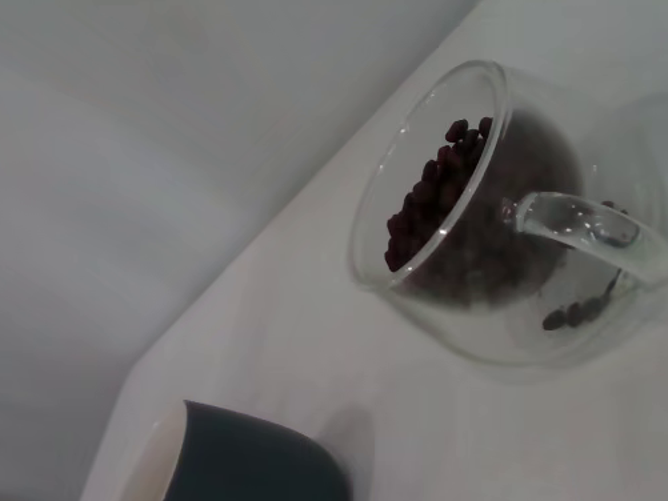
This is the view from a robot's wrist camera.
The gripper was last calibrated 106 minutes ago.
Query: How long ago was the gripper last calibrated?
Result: 106 minutes ago
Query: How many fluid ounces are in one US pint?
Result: There are 16 US fluid ounces in one US pint.
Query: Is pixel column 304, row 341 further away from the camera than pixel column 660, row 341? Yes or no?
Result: yes
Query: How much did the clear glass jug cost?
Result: I can't tell the jug's price from a photo.
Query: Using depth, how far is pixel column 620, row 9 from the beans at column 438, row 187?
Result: 136 millimetres
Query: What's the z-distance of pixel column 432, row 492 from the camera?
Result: 324 millimetres
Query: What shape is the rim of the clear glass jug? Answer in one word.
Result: Round
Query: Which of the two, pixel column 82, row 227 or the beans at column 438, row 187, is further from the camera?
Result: pixel column 82, row 227
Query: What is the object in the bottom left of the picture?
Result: It looks like a dark cup with a pale inside.
